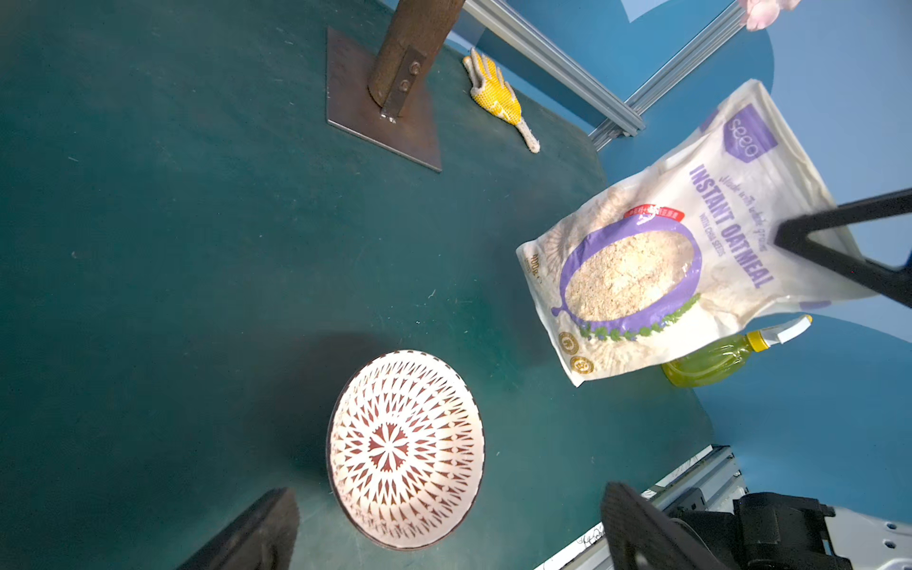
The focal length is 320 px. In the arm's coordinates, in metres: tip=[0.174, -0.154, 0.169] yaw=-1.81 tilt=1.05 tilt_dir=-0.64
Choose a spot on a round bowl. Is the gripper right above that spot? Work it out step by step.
Round bowl: at (403, 449)
Spot straight below the gripper: (338, 482)
Error right in the picture ≈ 0.058 m
Error up in the picture ≈ 0.019 m
Picture right, in the arm's axes = (cos(yaw), sin(yaw)) = (cos(-1.81), sin(-1.81)) = (-0.237, -0.972)
Picture up, in the arm's axes = (-sin(yaw), cos(yaw)) = (0.972, -0.237)
Move = error right · picture right + error up · picture up = 0.058 · (-0.237, -0.972) + 0.019 · (0.972, -0.237) = (0.005, -0.061) m
Goal = tip + move = (0.174, -0.154) + (0.005, -0.061) = (0.179, -0.215) m
Length of the move = √(0.005² + (-0.061)²) = 0.061 m
Lined up (within 0.02 m)? 0.061 ≥ 0.02, so no
